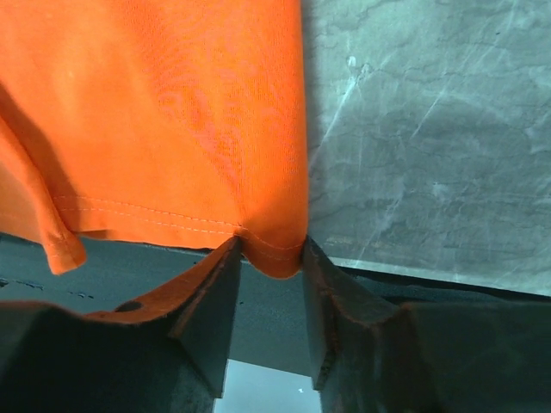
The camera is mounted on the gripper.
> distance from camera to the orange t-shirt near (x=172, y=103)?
11.5 cm from the camera.
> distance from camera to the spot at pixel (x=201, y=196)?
14.1 cm from the camera.
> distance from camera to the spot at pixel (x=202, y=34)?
9.8 cm from the camera.
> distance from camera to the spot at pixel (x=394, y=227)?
13.1 cm from the camera.
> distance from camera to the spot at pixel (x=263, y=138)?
11.2 cm from the camera.
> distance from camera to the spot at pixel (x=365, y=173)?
11.8 cm from the camera.
